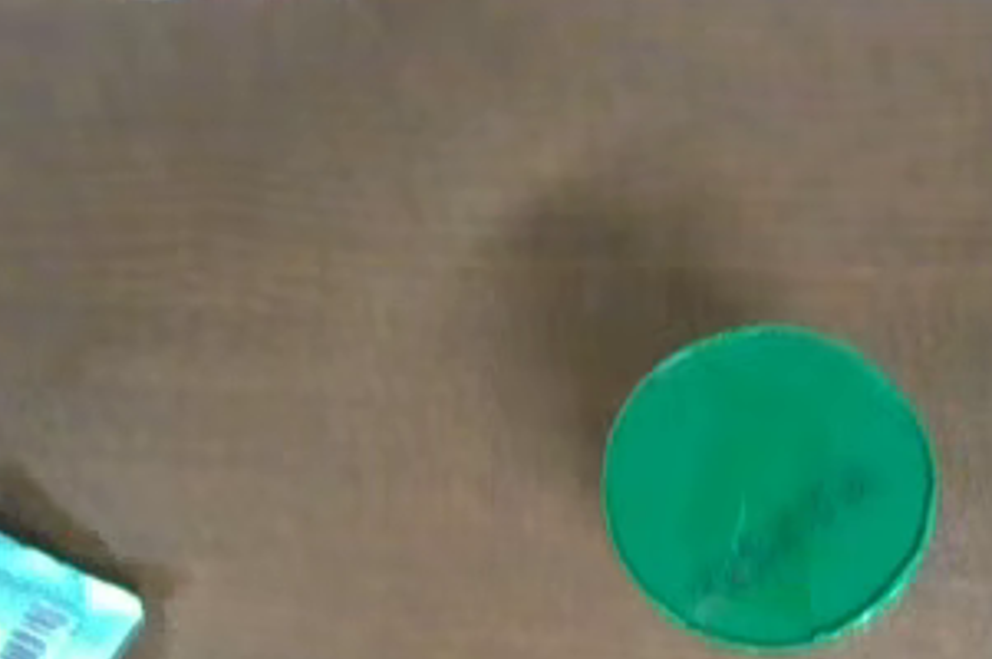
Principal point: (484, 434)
1. where is the green-lidded jar relative to the camera? answer as x, y, z in cm, using x right, y down, z forward.
[5.6, 0.4, 21.3]
